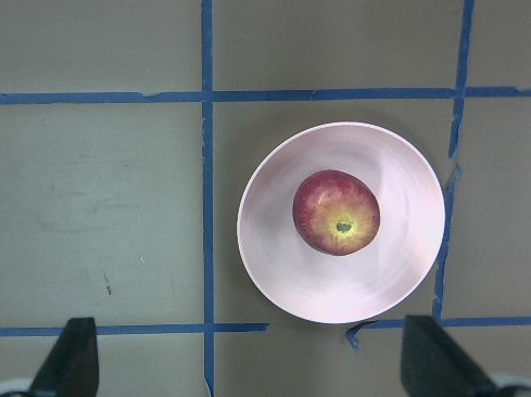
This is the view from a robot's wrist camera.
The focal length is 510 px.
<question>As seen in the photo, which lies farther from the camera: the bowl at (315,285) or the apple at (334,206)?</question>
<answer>bowl</answer>
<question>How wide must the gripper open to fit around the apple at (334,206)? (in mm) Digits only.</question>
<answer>77</answer>
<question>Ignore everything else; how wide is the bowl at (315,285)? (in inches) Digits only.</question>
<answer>7.7</answer>
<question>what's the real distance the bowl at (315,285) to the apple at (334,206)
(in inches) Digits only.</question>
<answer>4.7</answer>
